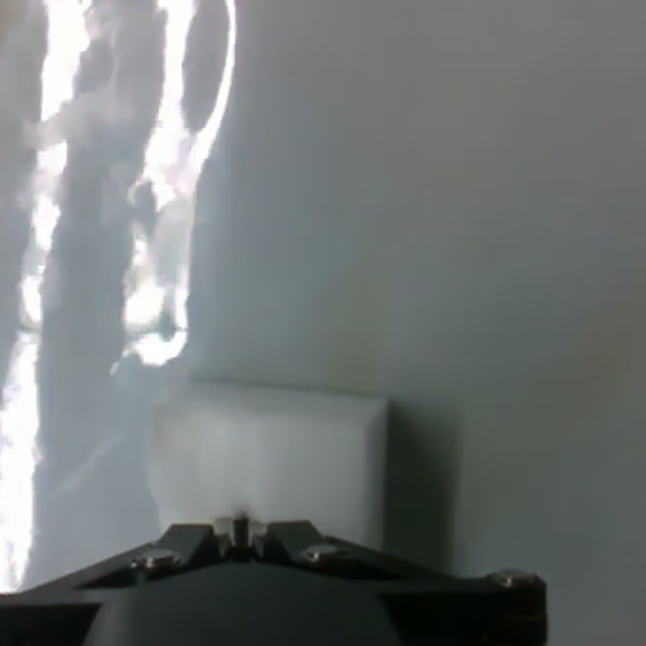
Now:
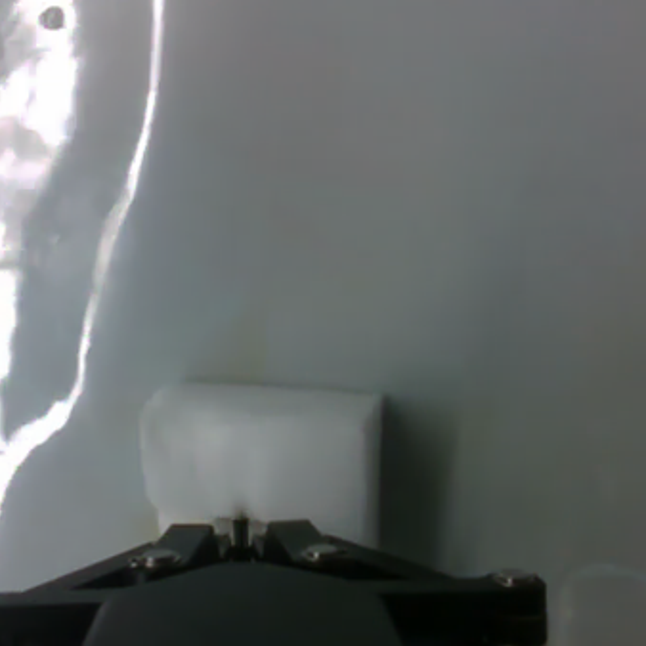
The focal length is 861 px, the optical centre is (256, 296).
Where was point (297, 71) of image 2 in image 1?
out of view
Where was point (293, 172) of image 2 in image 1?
[392, 101]
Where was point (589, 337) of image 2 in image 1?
out of view
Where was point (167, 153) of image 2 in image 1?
[256, 103]
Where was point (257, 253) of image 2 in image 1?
[362, 191]
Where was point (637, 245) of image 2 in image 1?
out of view
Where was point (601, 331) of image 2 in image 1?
out of view
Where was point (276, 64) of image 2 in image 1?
out of view
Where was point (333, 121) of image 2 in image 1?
[429, 40]
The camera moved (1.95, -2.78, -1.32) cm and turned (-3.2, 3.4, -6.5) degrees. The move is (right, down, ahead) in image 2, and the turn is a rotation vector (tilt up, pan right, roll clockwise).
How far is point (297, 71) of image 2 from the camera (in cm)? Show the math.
In image 1: out of view, so can't triangulate
Depth ≈ 24.9 cm
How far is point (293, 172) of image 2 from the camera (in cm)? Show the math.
In image 1: (392, 101)
Lens distortion: small
Corrected for the turn = (392, 101) rotated by (3.2, -3.4, 6.5) degrees = (366, 66)
Parallax in y = 66 − 172 = -106 px
Pixels from centre = 66 − 296 = -230 px
Depth = (focal length × move down − pixels from centre × move ahead) / parallax = (861 × (-2.78) − (-230) × (-1.32)) / (-106) = (-2393.58 − 303.6) / (-106) = -2697.18 / (-106) = 25.4 cm
